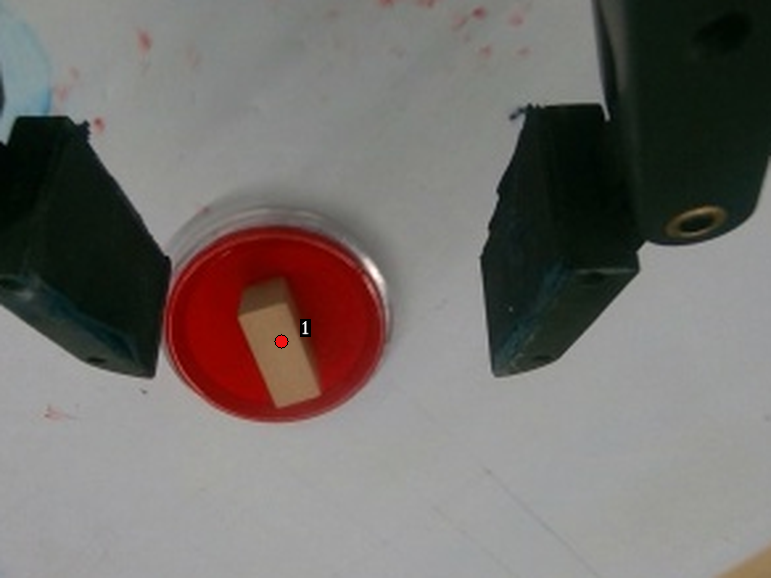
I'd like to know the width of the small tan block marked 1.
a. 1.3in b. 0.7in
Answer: b
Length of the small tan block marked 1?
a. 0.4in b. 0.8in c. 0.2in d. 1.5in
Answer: d
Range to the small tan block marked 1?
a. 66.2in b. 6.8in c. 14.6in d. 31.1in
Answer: b
